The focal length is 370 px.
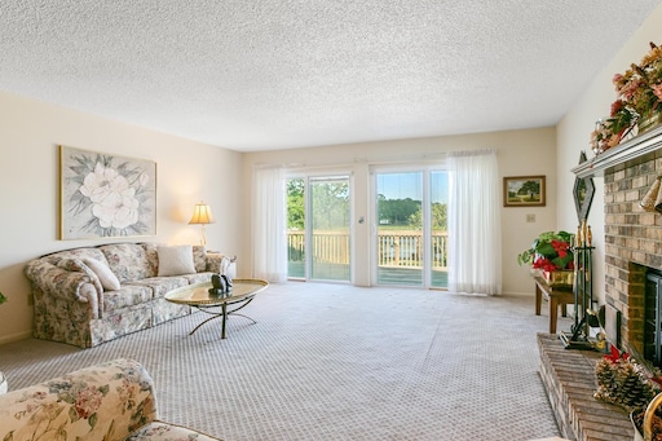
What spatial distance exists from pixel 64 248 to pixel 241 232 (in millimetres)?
2959

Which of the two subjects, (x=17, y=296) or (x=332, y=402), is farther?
(x=17, y=296)

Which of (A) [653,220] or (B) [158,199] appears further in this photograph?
(B) [158,199]

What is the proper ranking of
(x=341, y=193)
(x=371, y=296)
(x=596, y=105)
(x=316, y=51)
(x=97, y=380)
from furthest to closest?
1. (x=341, y=193)
2. (x=371, y=296)
3. (x=596, y=105)
4. (x=316, y=51)
5. (x=97, y=380)

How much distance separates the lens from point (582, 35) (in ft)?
8.05

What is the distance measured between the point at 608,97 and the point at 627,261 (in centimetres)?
146

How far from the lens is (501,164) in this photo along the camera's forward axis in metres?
5.18

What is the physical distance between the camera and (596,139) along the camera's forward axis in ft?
7.34

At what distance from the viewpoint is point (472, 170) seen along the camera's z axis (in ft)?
17.2

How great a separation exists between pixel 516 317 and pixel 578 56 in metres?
2.57

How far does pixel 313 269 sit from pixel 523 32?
15.6 feet

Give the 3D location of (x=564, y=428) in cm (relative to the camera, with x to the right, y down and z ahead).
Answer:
(113, 101, 176)

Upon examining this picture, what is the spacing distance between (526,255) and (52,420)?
416cm

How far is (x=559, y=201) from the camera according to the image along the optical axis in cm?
482

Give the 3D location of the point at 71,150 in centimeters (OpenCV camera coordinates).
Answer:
(-273, -73, 396)

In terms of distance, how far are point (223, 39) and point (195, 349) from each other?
2402mm

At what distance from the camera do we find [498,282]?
5111mm

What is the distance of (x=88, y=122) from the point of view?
4123 millimetres

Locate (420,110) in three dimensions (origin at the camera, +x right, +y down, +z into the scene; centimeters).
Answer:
(99, -120, 410)

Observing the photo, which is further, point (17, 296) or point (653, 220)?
point (17, 296)

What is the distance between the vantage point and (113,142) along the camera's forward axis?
4390mm

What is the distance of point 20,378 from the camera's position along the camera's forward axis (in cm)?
258

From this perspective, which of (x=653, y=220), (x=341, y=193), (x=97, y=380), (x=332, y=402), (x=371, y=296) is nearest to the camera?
(x=97, y=380)
